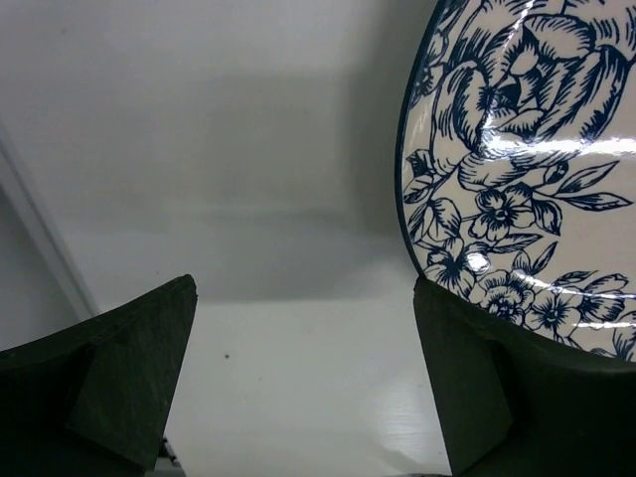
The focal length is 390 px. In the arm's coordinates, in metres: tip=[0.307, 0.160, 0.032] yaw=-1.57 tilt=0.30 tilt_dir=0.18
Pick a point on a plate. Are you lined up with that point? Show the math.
Plate: at (515, 189)
Where the gripper would land: (309, 248)
Gap right in the image ≈ 0.077 m
Gap up in the image ≈ 0.035 m
Image right, in the arm's axes = (cos(yaw), sin(yaw)) = (cos(-1.57), sin(-1.57)) = (0.001, -1.000)
Image up, in the arm's axes = (-sin(yaw), cos(yaw)) = (1.000, 0.001)
Move = gap right × image right + gap up × image up = 0.077 × (0.001, -1.000) + 0.035 × (1.000, 0.001) = (0.035, -0.077) m
Target = tip + move = (0.307, 0.160) + (0.035, -0.077) = (0.342, 0.083) m
Length of the move = √(0.035² + (-0.077)²) = 0.085 m
Lined up (within 0.02 m)? 0.085 ≥ 0.02, so no
